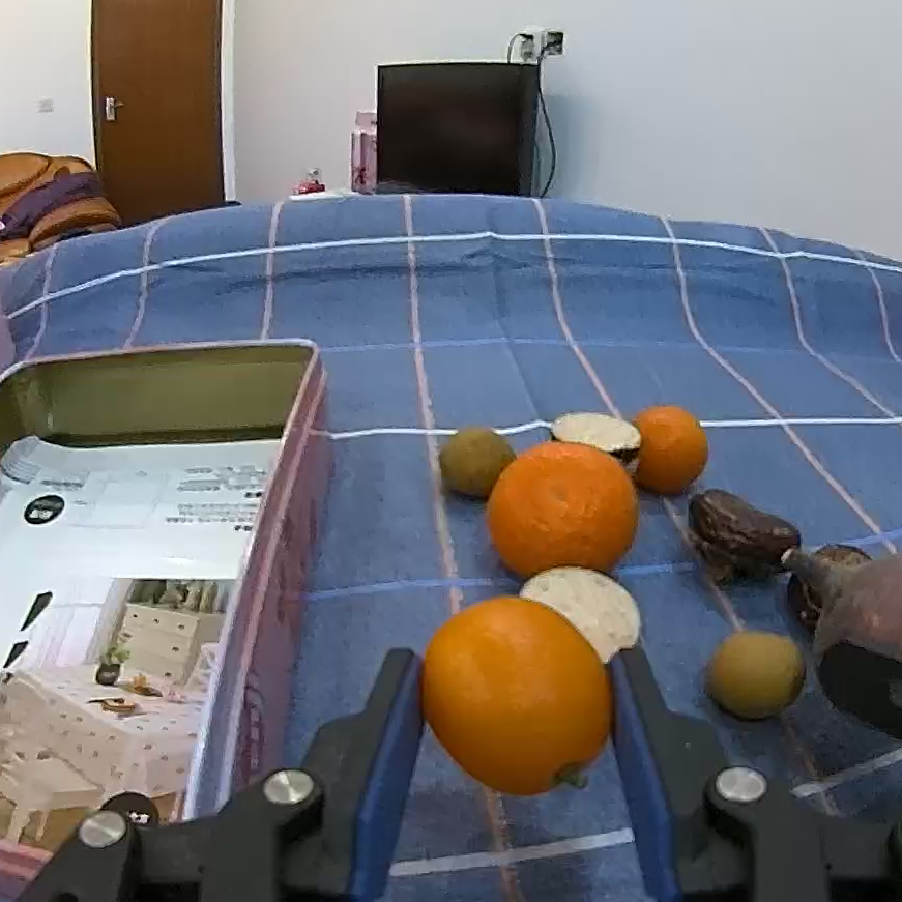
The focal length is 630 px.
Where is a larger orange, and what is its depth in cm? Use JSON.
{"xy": [518, 697], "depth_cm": 10.4}
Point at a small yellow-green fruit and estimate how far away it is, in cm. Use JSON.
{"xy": [753, 674], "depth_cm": 15.5}
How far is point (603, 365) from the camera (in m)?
0.337
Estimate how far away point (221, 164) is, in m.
3.503
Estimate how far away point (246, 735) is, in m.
0.118
